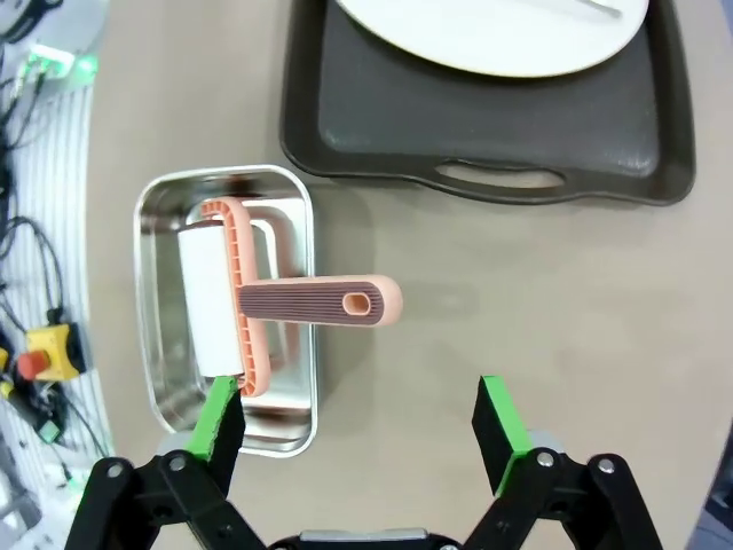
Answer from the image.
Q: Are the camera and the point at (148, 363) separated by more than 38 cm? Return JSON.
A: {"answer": false}
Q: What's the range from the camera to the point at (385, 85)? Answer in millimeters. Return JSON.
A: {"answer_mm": 264}
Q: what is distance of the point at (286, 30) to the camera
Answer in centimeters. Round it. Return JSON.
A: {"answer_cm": 27}
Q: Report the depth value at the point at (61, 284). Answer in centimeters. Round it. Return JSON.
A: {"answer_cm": 51}
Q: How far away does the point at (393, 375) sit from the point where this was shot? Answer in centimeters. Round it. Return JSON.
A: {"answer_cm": 29}
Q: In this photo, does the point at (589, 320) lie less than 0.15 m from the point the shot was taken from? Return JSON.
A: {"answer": false}
